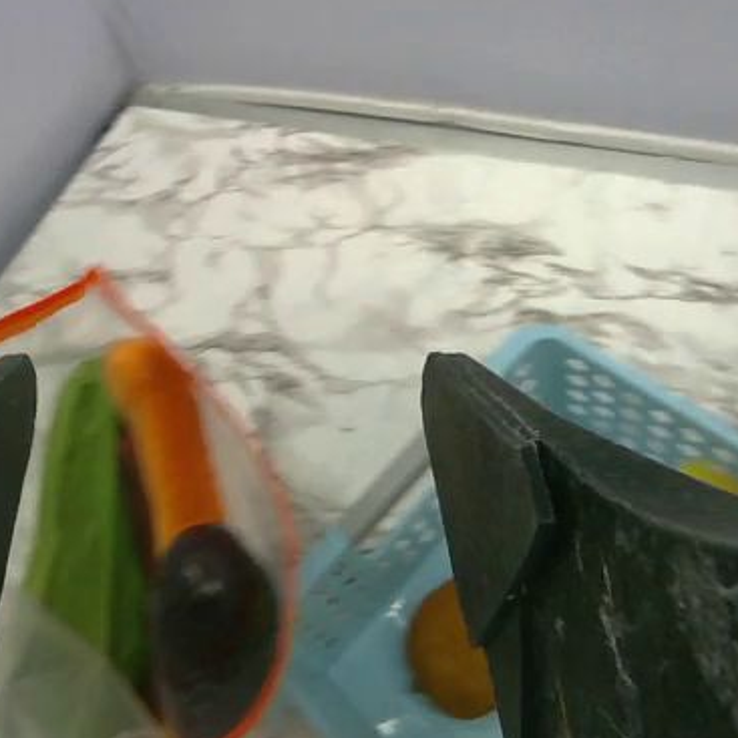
**How far left or right should I steer the arm to line up with the blue basket @ 362,594 in centimeters?**
right: 5.6

**How far forward, along the gripper's axis, is the blue basket @ 362,594 from the tips of the jaws in centimeters? Number only.**
4.4

